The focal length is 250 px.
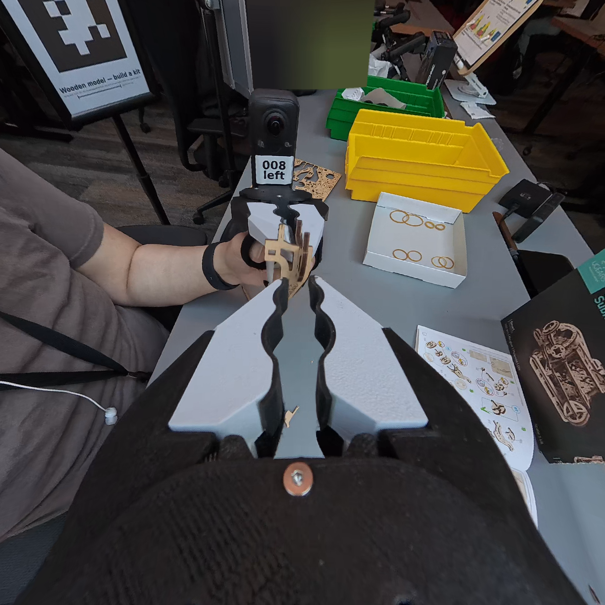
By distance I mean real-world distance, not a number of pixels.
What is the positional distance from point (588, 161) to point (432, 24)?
2.064 meters

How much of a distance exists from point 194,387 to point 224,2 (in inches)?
31.99

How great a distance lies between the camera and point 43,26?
0.481 meters

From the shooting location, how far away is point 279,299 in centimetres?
12.0

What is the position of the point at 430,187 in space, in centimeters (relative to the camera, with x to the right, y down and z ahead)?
(26.3, -23.6, 51.9)

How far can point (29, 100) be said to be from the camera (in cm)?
187.2

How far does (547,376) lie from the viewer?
0.318m

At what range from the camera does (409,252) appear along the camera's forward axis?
489 millimetres

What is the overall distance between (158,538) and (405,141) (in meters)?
0.774

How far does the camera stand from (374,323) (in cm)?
9.8

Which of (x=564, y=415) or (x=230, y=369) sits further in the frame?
(x=564, y=415)

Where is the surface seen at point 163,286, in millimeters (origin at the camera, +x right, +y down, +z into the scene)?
(-204, -24, 374)

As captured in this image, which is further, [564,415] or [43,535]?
[43,535]

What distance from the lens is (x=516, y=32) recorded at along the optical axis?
288.8 cm

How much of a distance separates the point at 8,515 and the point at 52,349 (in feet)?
0.498

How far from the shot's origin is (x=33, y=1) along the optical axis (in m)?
0.457

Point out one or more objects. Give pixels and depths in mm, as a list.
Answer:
- yellow bin (422, 164): 477 mm
- wooden assembly (288, 258): 159 mm
